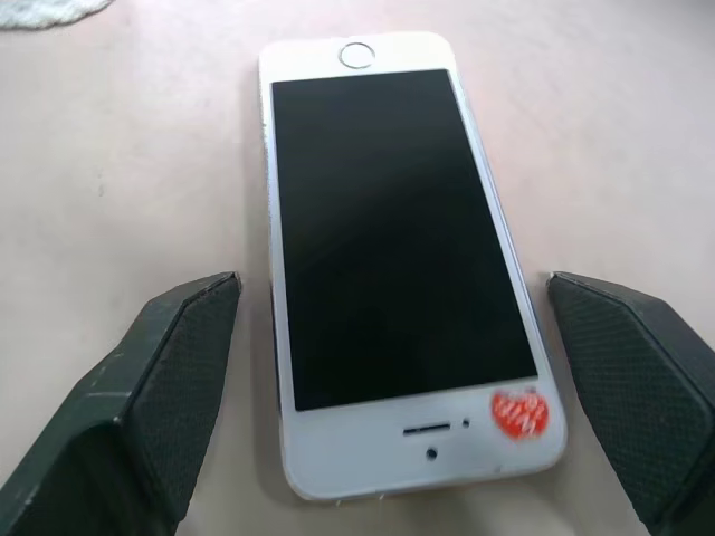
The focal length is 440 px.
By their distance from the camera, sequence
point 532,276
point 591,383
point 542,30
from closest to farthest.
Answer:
point 591,383
point 532,276
point 542,30

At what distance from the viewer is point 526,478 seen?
8.9cm

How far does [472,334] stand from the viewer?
0.094 m

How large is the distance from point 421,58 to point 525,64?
0.121 ft

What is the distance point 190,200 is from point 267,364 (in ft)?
0.160

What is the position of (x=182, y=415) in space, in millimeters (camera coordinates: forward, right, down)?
(68, -27, 23)

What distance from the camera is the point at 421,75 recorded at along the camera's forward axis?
0.412 feet

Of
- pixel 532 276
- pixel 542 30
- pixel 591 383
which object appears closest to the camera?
pixel 591 383

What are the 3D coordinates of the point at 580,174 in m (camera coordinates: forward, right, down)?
(0.121, 0.062, -0.027)

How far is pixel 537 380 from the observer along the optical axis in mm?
90

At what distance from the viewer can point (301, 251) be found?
0.327ft

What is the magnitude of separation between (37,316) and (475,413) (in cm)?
9.9

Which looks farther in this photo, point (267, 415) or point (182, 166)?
point (182, 166)

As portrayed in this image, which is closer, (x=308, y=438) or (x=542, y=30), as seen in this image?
(x=308, y=438)

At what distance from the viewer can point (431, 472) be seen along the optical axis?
0.269 ft

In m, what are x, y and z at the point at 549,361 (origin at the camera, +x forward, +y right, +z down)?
(0.093, 0.040, 0.019)

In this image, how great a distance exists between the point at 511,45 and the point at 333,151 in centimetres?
7.7

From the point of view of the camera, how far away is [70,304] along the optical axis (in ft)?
0.330

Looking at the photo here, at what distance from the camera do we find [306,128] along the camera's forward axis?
11.6 centimetres

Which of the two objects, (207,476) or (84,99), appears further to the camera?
(84,99)

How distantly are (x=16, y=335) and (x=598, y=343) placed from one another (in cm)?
12.1

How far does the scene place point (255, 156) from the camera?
12.0cm

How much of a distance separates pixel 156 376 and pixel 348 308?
43 millimetres
